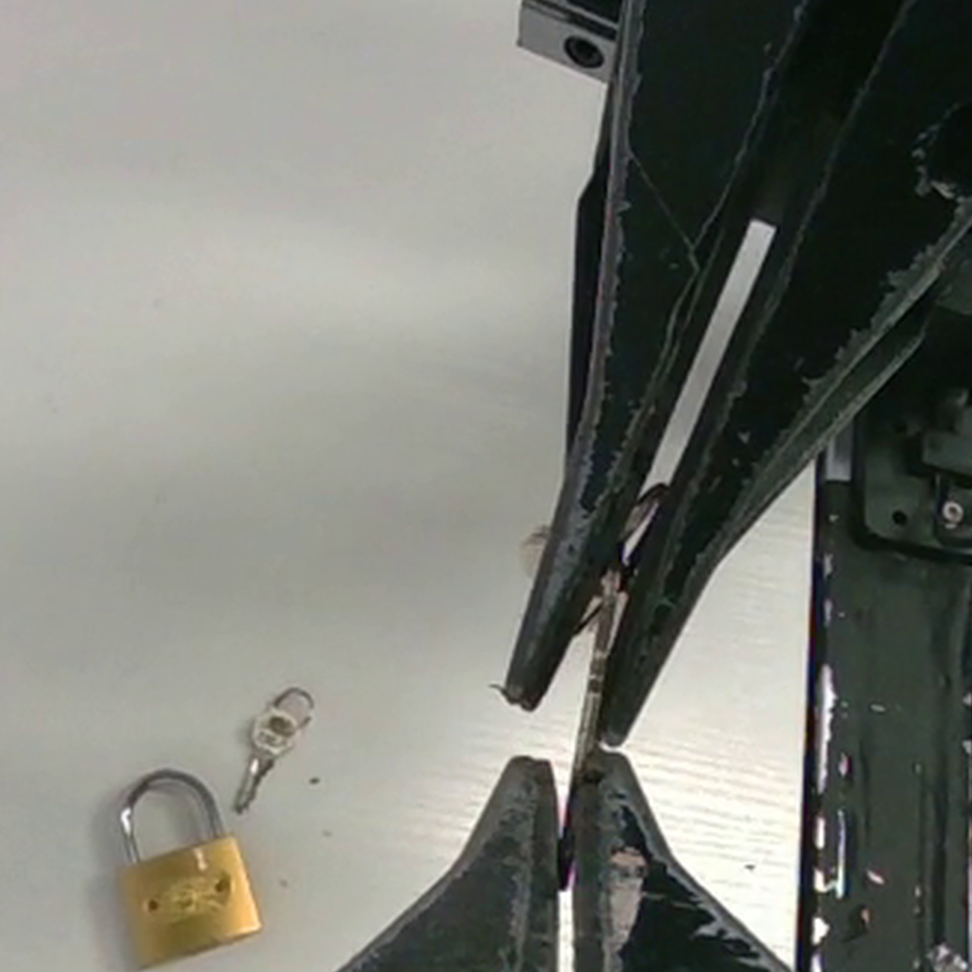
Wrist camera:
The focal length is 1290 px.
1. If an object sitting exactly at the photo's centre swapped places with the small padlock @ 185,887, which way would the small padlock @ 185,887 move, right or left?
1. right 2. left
1.
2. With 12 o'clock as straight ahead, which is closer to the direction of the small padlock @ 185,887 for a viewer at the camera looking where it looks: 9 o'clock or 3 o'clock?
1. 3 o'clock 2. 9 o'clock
2.
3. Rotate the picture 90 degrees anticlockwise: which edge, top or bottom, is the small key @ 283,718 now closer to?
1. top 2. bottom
2.
